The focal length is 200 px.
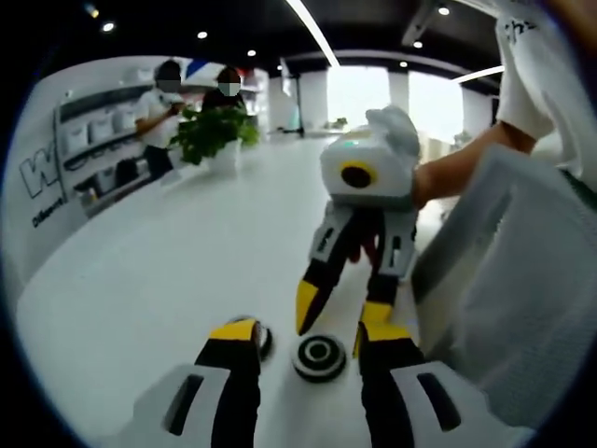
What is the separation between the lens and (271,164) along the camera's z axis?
2.665ft

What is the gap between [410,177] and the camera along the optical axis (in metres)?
0.135

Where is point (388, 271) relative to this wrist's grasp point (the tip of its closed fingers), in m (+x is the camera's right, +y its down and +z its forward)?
(0.061, -0.026, 0.026)

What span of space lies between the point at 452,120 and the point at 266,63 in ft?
16.133

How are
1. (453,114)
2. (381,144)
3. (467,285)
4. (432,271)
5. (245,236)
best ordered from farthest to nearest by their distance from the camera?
(453,114), (245,236), (432,271), (467,285), (381,144)

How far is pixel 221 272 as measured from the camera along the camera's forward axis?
0.810ft

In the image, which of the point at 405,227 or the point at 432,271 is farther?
the point at 432,271

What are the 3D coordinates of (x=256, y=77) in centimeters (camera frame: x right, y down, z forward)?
(-106.9, -329.6, 332.0)

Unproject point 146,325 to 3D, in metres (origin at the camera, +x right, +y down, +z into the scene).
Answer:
(-0.189, 0.115, 0.159)

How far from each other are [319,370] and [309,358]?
1.2cm

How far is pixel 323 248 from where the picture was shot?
18.1 cm

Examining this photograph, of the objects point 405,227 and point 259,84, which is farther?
point 259,84

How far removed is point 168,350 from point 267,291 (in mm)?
135

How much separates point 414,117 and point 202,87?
15.485 ft

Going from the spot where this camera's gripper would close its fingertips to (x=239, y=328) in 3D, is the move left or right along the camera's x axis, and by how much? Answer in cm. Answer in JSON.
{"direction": "left", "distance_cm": 3.9}

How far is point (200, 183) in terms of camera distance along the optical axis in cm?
66.7

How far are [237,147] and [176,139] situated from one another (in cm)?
25.7

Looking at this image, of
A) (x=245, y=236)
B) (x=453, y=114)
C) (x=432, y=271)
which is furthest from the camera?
(x=453, y=114)

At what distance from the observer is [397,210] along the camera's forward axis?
16.1cm

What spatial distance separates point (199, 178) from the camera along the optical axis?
0.742 meters

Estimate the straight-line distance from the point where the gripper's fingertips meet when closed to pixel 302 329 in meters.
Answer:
0.055

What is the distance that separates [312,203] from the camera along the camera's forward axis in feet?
1.395

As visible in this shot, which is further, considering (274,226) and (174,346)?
(274,226)

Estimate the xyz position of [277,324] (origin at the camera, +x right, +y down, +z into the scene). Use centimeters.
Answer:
(-2.7, 9.4, 17.7)

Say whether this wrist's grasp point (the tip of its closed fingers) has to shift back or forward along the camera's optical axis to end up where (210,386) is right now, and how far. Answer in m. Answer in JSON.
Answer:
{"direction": "back", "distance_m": 0.069}

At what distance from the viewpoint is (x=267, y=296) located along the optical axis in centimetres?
21.0

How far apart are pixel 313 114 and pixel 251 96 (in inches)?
73.47
